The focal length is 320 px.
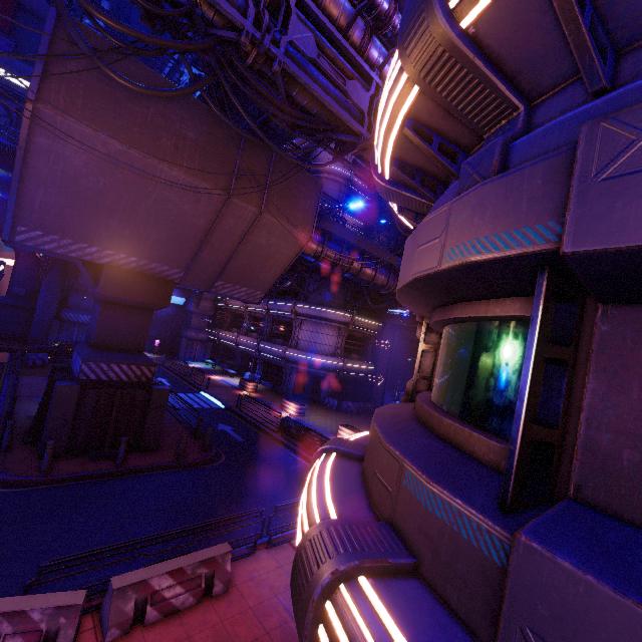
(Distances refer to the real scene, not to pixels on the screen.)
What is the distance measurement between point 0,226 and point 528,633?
44382 millimetres

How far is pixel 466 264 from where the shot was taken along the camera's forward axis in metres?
2.52

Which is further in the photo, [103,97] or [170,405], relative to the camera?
[170,405]

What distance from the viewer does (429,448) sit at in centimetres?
296

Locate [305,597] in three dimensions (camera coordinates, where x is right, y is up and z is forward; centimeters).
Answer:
(-11, -189, 220)

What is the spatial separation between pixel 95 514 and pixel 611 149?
1315cm

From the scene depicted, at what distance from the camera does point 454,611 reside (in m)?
2.02

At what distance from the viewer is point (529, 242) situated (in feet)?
6.79

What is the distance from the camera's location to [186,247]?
13359 millimetres

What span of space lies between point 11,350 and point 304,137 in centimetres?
3172

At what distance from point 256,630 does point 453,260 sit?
27.6 ft

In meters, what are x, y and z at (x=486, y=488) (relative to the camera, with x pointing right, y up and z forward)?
(1.17, -1.18, 2.28)

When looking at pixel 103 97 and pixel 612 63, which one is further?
pixel 103 97

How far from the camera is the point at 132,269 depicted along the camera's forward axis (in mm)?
13312

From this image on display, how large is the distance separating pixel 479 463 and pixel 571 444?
71 cm

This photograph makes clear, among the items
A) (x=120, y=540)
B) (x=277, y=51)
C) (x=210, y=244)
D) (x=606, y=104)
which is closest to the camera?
(x=606, y=104)

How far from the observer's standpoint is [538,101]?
2570 mm

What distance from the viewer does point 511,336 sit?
9.43 feet

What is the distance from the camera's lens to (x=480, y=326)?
3260 mm

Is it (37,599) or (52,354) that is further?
(52,354)

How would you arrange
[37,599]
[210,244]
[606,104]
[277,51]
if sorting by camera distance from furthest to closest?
[210,244] > [277,51] > [37,599] > [606,104]

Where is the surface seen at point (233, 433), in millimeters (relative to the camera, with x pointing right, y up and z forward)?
(-5089, -6542, 18609)

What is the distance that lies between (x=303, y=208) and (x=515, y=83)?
1283 cm
